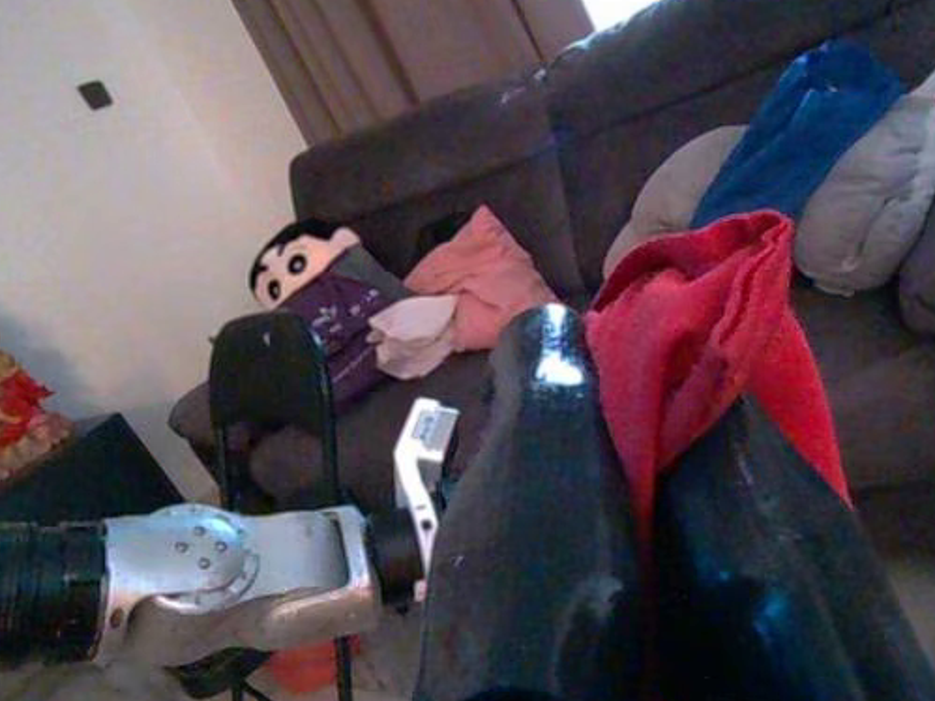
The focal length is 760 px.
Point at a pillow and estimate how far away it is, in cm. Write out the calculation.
Position in the image: (866, 212)
Endpoints: (819, 288), (934, 103)
Apparent size = sqrt((934 - 819)^2 + (288 - 103)^2) = 218 px
Physical size ≈ 25.7 cm
Depth = focal length * physical size / apparent size = 760 * 25.7 / 218 = 89.6 cm
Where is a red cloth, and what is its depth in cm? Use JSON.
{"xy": [692, 325], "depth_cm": 6.6}
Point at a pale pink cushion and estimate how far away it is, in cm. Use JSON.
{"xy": [488, 297], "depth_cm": 144.3}
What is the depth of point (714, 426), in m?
0.06
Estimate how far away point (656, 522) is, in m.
0.06
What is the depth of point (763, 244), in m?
0.07
